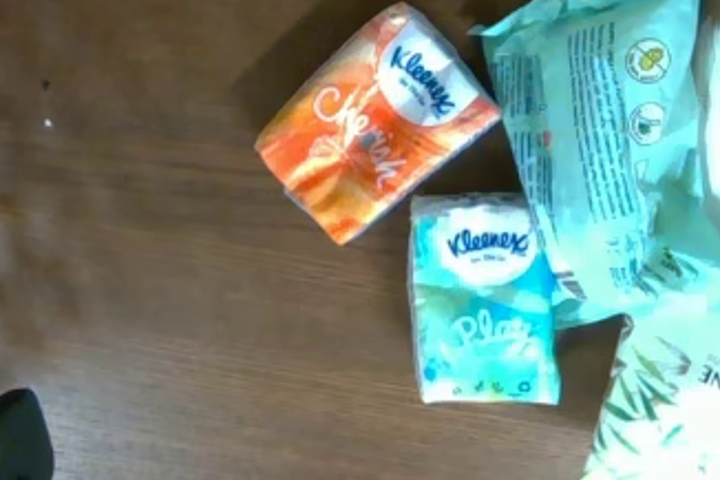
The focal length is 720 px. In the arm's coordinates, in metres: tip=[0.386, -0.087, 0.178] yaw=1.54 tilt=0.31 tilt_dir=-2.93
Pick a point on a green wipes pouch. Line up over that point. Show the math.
Green wipes pouch: pixel (482, 279)
Spot straight below the gripper: (440, 194)
Offset right in the picture ≈ 0.016 m
Offset up in the picture ≈ -0.029 m
Picture right, in the arm's axes = (cos(yaw), sin(yaw)) = (cos(1.54), sin(1.54)) = (0.031, 1.000)
Picture up, in the arm's axes = (-sin(yaw), cos(yaw)) = (-1.000, 0.031)
Move = offset right · picture right + offset up · picture up = 0.016 · (0.031, 1.000) + (-0.029) · (-1.000, 0.031) = (0.029, 0.015) m
New position = tip + move = (0.386, -0.087) + (0.029, 0.015) = (0.415, -0.072) m
Distance to move = √(0.029² + 0.015²) = 0.033 m
Lined up already (within 0.02 m)? 0.033 ≥ 0.02, so no
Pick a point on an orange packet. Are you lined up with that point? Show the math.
Orange packet: pixel (394, 107)
Spot straight below the gripper: (440, 194)
Offset right in the picture ≈ -0.016 m
Offset up in the picture ≈ 0.031 m
Picture right, in the arm's axes = (cos(yaw), sin(yaw)) = (cos(1.54), sin(1.54)) = (0.031, 1.000)
Picture up, in the arm's axes = (-sin(yaw), cos(yaw)) = (-1.000, 0.031)
Move = offset right · picture right + offset up · picture up = -0.016 · (0.031, 1.000) + 0.031 · (-1.000, 0.031) = (-0.031, -0.015) m
New position = tip + move = (0.386, -0.087) + (-0.031, -0.015) = (0.355, -0.102) m
Distance to move = √((-0.031)² + (-0.015)²) = 0.034 m
Lined up (within 0.02 m)? 0.034 ≥ 0.02, so no
